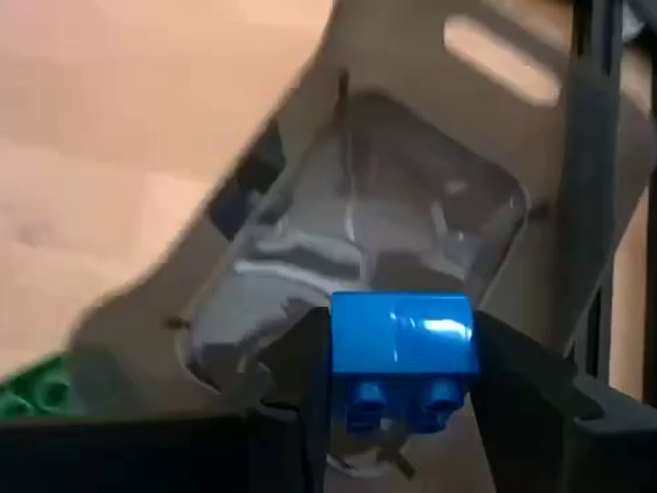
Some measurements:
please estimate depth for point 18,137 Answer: 231 mm.
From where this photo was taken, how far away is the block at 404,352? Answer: 86 mm.
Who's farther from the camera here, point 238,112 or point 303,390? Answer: Point 238,112.
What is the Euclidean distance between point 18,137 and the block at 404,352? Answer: 234 mm.
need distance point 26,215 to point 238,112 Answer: 113 mm.
